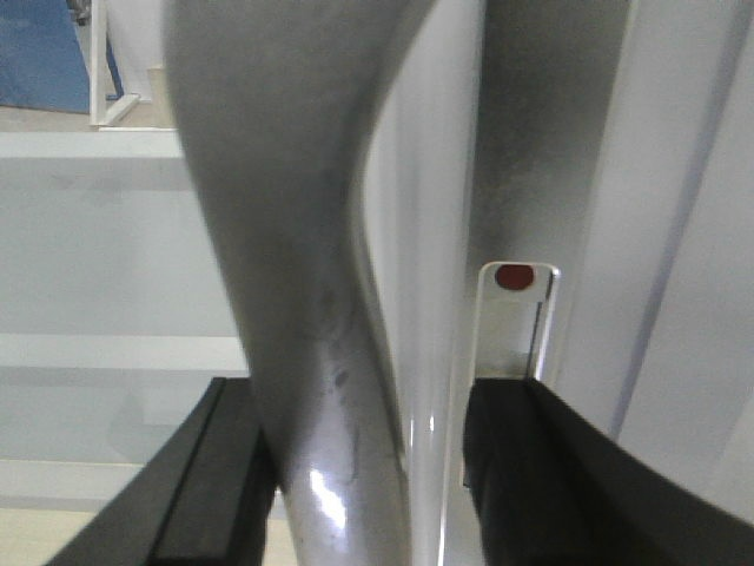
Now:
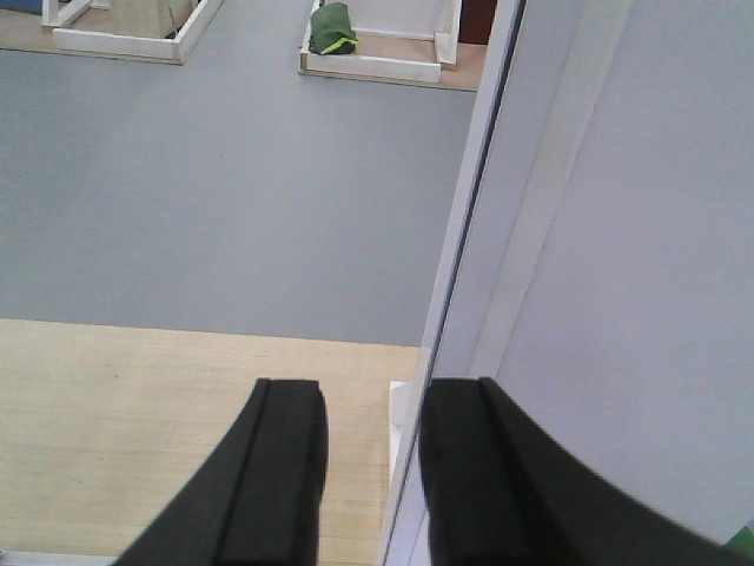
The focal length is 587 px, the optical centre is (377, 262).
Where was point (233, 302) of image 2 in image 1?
hidden
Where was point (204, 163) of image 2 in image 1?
hidden
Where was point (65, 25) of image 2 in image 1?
[112, 123]
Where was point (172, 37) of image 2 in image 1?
hidden
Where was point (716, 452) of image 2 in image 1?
out of view
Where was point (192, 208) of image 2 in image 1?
hidden
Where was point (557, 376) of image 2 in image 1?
out of view
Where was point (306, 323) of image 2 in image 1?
hidden
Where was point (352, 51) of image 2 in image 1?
hidden
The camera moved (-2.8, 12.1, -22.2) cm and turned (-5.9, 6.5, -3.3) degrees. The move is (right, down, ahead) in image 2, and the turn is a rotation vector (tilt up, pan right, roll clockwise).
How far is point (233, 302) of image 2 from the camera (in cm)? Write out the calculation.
In image 1: hidden, so can't triangulate
Estimated depth ≈ 149.8 cm
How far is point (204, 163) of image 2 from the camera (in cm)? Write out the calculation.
In image 1: hidden, so can't triangulate
Estimated depth ≈ 198.1 cm
